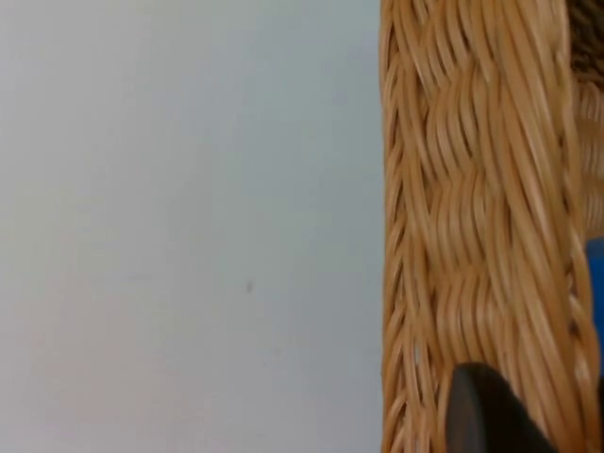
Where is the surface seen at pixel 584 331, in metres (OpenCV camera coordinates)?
(0.053, 0.018, 0.112)

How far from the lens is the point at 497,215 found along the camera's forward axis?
0.419 ft

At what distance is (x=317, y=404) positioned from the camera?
0.326 meters

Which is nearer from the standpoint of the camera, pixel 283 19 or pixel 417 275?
pixel 417 275

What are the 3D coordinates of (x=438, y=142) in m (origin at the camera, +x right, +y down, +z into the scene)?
(0.036, -0.026, 0.157)

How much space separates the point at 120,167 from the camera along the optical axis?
290 mm

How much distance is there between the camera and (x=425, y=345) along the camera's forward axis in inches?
6.00

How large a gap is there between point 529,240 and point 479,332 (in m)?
0.026

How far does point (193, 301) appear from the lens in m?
0.297

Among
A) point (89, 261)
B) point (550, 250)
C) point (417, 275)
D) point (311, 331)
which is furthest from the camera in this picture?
point (311, 331)

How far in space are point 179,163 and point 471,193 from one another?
199mm

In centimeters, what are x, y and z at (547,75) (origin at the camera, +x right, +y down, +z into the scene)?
(5.1, -3.4, 12.2)

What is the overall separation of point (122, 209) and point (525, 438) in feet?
0.791

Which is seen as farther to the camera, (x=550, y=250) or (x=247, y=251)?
(x=247, y=251)

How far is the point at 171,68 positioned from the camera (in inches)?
12.52

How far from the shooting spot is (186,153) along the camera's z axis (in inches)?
12.29

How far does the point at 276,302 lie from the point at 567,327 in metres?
0.224

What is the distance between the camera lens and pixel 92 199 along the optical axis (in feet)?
0.917

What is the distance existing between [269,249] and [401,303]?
0.170 meters

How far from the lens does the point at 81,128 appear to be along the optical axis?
28.3 cm

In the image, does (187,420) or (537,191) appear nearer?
(537,191)

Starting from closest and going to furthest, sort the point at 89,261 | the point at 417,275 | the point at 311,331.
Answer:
the point at 417,275
the point at 89,261
the point at 311,331
